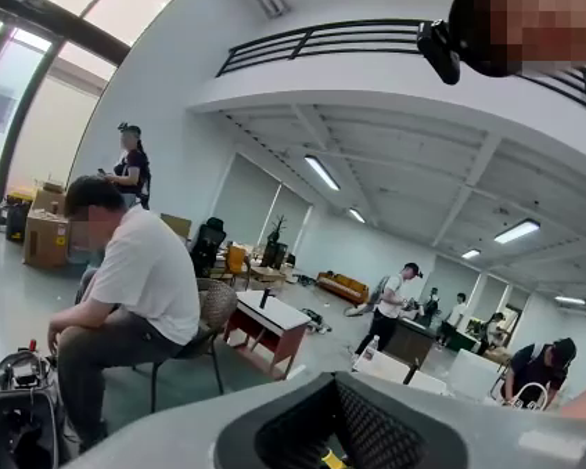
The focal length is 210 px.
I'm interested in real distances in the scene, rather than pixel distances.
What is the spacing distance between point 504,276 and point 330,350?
173.64 inches

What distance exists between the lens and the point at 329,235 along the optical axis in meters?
5.549

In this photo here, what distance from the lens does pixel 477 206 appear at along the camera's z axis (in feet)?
8.131

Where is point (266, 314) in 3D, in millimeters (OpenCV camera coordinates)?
(-223, 627, 1595)

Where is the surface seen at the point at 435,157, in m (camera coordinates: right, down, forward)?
(1.629, -0.994, 2.112)

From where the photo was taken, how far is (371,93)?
1.475 m

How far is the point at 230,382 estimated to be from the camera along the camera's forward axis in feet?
4.298

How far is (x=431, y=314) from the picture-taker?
3873mm

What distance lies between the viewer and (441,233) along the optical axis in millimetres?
3771

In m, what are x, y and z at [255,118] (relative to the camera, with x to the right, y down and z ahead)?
(-0.645, -1.893, 3.350)

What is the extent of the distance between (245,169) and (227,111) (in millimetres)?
1281

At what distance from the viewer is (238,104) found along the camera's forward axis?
2544 mm

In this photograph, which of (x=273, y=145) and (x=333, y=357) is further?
(x=273, y=145)

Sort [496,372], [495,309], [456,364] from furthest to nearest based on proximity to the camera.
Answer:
1. [495,309]
2. [456,364]
3. [496,372]

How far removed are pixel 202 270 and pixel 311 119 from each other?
123.26 inches

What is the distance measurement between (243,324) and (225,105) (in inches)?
106.86

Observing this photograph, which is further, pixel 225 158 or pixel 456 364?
pixel 225 158

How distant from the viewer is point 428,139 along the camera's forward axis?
191.3 cm

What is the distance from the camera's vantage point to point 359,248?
16.792 feet

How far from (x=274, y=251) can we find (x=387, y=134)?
3602mm

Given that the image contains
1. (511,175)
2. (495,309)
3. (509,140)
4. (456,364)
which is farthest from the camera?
(495,309)

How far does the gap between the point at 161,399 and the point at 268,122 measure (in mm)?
3647
